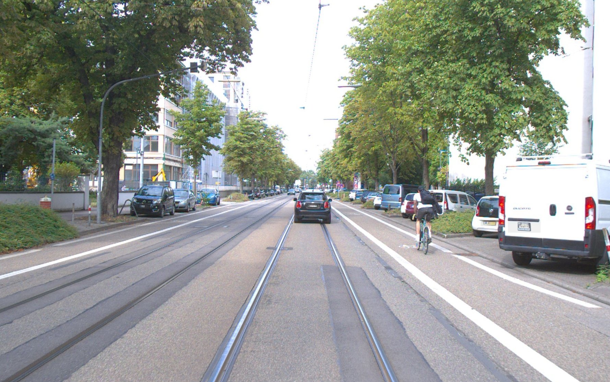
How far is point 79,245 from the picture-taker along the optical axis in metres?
15.3

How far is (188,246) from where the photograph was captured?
14706 mm

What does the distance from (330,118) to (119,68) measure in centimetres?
4051

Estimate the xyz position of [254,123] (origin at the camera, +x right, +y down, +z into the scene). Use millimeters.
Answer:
(-6858, -8652, 74419)

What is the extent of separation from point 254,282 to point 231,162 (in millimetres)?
63260

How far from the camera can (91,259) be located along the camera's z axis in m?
11.9

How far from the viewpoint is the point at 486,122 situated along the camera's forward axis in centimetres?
2010

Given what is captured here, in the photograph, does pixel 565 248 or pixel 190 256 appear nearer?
pixel 565 248

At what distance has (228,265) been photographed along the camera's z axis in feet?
36.3

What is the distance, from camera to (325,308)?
727 centimetres

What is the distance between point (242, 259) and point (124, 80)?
48.3 feet

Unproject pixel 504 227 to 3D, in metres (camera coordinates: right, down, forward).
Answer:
(4.34, 0.77, 12.12)

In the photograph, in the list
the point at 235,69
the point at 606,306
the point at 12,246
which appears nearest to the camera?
the point at 606,306

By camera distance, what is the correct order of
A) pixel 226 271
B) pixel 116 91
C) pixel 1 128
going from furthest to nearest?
pixel 1 128
pixel 116 91
pixel 226 271

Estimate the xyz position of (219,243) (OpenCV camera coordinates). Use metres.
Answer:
(-2.39, 1.40, 15.49)

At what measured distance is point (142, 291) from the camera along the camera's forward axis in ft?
26.8

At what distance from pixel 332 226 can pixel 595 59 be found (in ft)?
52.3

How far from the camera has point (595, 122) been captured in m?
27.7

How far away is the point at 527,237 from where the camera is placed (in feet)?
38.7

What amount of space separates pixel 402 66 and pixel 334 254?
14.0 metres

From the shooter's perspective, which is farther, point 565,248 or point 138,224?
point 138,224

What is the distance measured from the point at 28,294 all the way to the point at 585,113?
114 ft

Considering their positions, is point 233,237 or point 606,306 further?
point 233,237
